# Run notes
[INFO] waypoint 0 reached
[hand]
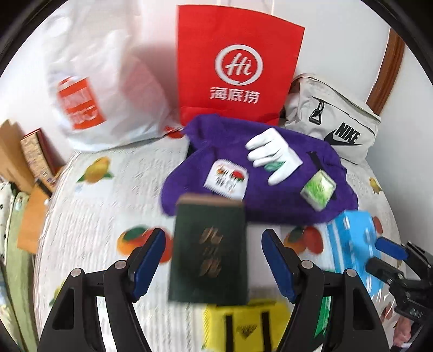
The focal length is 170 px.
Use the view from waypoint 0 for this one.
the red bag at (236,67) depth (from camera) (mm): 241
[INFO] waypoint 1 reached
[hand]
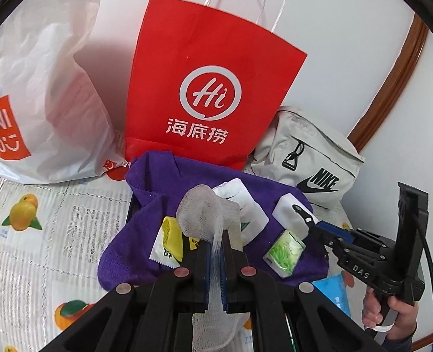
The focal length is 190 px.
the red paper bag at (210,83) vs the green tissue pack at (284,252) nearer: red paper bag
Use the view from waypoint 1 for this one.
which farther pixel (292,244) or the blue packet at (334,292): pixel (292,244)
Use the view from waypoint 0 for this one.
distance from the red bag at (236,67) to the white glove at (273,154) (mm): 176
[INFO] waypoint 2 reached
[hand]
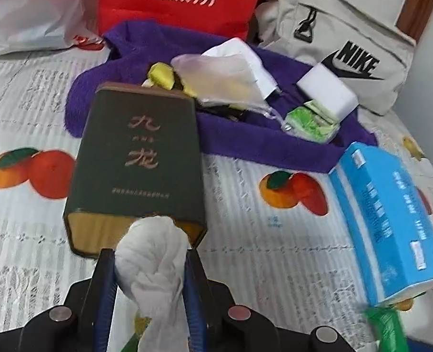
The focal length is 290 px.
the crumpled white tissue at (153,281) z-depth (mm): 104
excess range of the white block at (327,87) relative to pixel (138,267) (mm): 275
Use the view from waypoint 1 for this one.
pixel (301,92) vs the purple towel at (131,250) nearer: purple towel at (131,250)
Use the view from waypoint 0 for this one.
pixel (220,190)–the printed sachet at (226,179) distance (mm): 22
